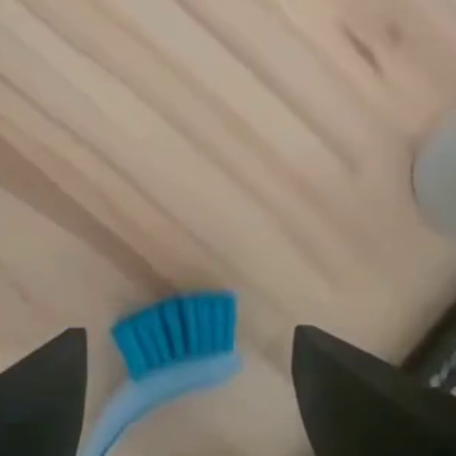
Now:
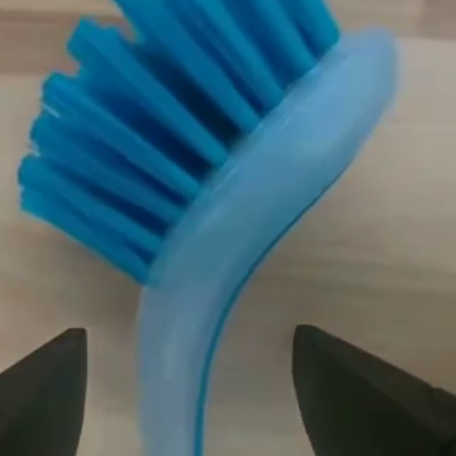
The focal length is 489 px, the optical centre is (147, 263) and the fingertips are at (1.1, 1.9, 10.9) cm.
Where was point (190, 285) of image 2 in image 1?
[147, 390]
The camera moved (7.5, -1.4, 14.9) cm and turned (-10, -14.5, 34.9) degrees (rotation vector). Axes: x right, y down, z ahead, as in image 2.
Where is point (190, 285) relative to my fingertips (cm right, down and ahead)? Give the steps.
Match in image 1: (147, 390)
Lens distortion: small
Without the rotation = (147, 390) rotated by (10, 14.5, -34.9) degrees = (314, 250)
Shift in x = 314 - 190 = 124 px
Pixels from centre = 314 - 147 = 167 px
Depth = (focal length · move right - pixels from centre · move ahead) / shift = (489 · 7.5 - 167 · 14.9) / 124 = (3667.5 - 2488.3) / 124 = 1179.2 / 124 = 9.5 cm
Right of the camera = (x - centre x) · depth / focal length = (190 - 147) · 9.5 / 489 = 0.8 cm
Down from the camera = (y - centre y) · depth / focal length = (285 - 263) · 9.5 / 489 = 0.4 cm
From the fingertips = (right, down, depth) - fingertips = (0.8, 0.4, 9.5) - (1.1, 1.9, 10.9) = (-0.3, -1.5, -1.4) cm
If I closed now, would that point be between the fingertips? no
